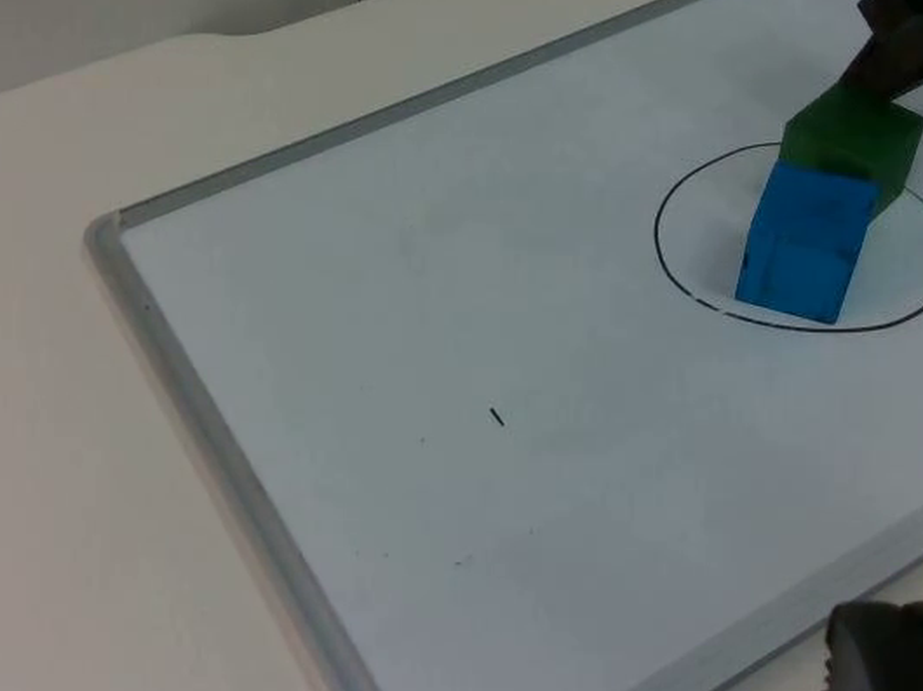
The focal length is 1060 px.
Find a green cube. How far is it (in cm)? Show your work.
Location: (848, 133)
Edge pixels: (803, 111), (909, 170)
Span in pixels = √((909 − 803)² + (170 − 111)²) = 121 px
Real span ≈ 5.9 cm
Distance = focal length × real span ÷ span in pixels = 1060 × 5.9 ÷ 121 = 51.7 cm
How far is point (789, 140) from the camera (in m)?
0.52
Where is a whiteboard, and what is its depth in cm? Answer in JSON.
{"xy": [551, 493], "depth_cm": 45.6}
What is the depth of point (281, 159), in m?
0.62
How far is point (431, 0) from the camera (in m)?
0.73
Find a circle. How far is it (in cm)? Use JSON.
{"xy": [908, 263], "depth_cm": 53.5}
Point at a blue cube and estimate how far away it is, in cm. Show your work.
Location: (814, 214)
Edge pixels: (786, 311), (825, 172)
Span in pixels = √((825 − 786)² + (311 − 172)²) = 144 px
Real span ≈ 6.7 cm
Distance = focal length × real span ÷ span in pixels = 1060 × 6.7 ÷ 144 = 49.3 cm
